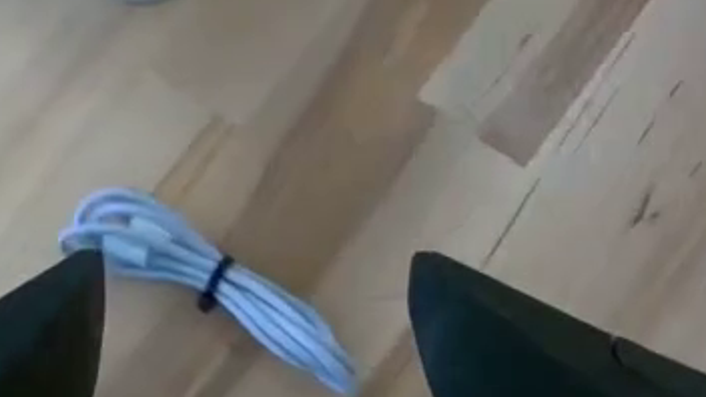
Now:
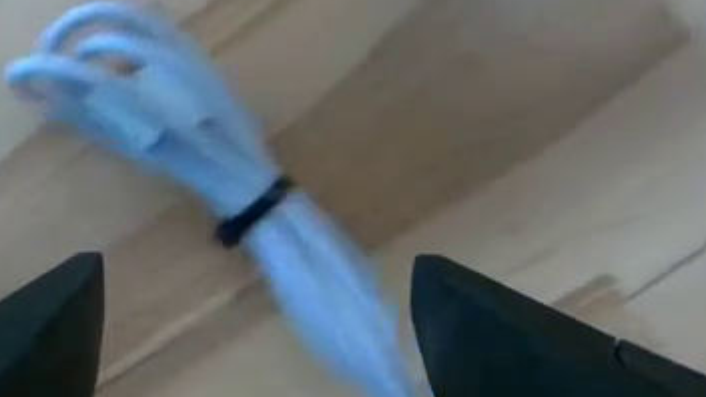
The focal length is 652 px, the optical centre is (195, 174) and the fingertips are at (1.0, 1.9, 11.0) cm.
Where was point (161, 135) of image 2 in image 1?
[148, 252]
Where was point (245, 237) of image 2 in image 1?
[215, 300]
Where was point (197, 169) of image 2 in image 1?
[175, 268]
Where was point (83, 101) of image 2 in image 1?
[101, 246]
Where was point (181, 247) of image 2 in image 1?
[186, 328]
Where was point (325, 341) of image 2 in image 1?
[294, 359]
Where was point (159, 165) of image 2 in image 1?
[155, 274]
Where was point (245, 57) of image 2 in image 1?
[192, 202]
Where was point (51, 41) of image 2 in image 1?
[78, 217]
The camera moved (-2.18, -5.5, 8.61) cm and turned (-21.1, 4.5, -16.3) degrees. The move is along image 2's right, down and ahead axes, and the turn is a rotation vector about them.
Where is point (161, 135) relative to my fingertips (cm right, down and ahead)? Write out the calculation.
In image 1: (148, 252)
Lens distortion: small
Corrected for the turn = (148, 252) rotated by (21.1, -4.5, 16.3) degrees = (108, -14)
Shift in y = -14 - 135 = -149 px
Pixels from centre = -14 - 174 = -188 px
Depth = (focal length * move down - pixels from centre * move ahead) / shift = (652 * (-5.5) - (-188) * 8.61) / (-149) = (-3586 - (-1618.68)) / (-149) = -1967.32 / (-149) = 13.2 cm
Right of the camera = (x - centre x) * depth / focal length = (161 - 195) * 13.2 / 652 = -0.7 cm
Down from the camera = (y - centre y) * depth / focal length = (135 - 174) * 13.2 / 652 = -0.8 cm
From the fingertips = (right, down, depth) - fingertips = (-0.7, -0.8, 13.2) - (1.0, 1.9, 11.0) = (-1.7, -2.7, 2.2) cm
If I closed now, would that point be between the fingertips? no
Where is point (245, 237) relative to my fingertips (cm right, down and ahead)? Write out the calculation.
In image 1: (215, 300)
Lens distortion: small
Corrected for the turn = (215, 300) rotated by (21.1, -4.5, 16.3) degrees = (162, 53)
Shift in y = 53 - 237 = -184 px
Pixels from centre = 53 - 174 = -121 px
Depth = (focal length * move down - pixels from centre * move ahead) / shift = (652 * (-5.5) - (-121) * 8.61) / (-184) = (-3586 - (-1041.81)) / (-184) = -2544.19 / (-184) = 13.8 cm
Right of the camera = (x - centre x) * depth / focal length = (245 - 195) * 13.8 / 652 = 1.1 cm
Down from the camera = (y - centre y) * depth / focal length = (237 - 174) * 13.8 / 652 = 1.3 cm
From the fingertips = (right, down, depth) - fingertips = (1.1, 1.3, 13.8) - (1.0, 1.9, 11.0) = (0.1, -0.6, 2.8) cm
If I closed now, would that point be between the fingertips? no
